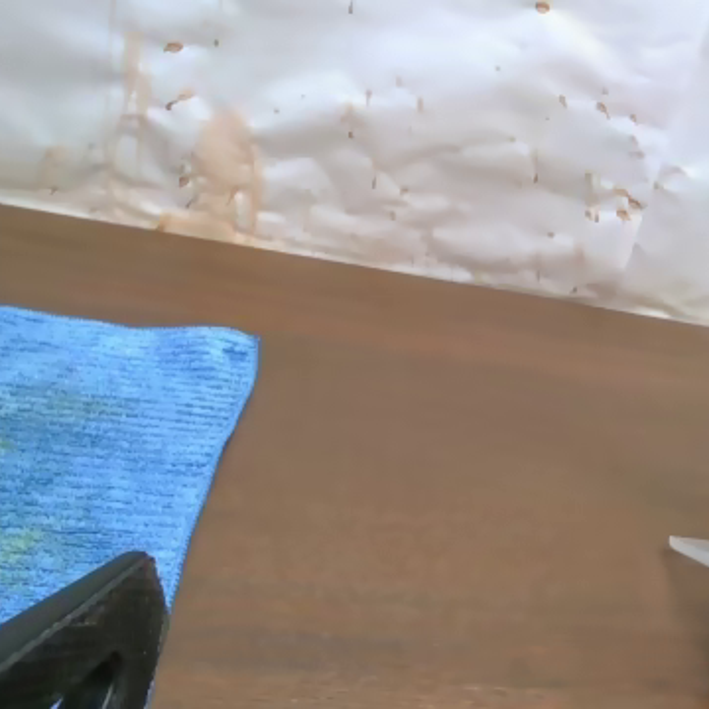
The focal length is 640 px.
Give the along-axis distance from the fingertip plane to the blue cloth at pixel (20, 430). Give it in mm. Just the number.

198

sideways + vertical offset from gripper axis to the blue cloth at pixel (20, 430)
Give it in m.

0.231 to the left, 0.111 down

